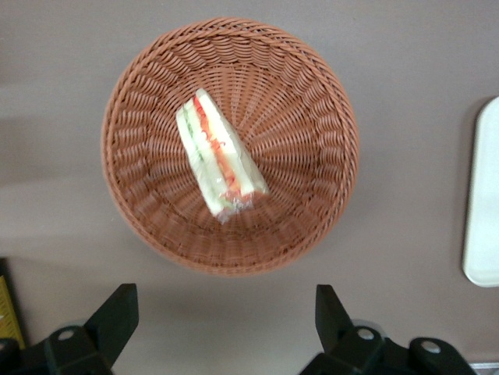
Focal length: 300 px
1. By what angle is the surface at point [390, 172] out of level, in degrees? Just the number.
0
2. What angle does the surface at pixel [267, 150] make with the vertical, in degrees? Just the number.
87
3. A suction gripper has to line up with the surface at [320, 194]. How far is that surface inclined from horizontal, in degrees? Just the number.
59
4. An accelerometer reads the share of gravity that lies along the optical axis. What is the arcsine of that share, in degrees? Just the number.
75
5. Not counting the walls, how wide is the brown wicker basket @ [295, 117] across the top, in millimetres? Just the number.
273
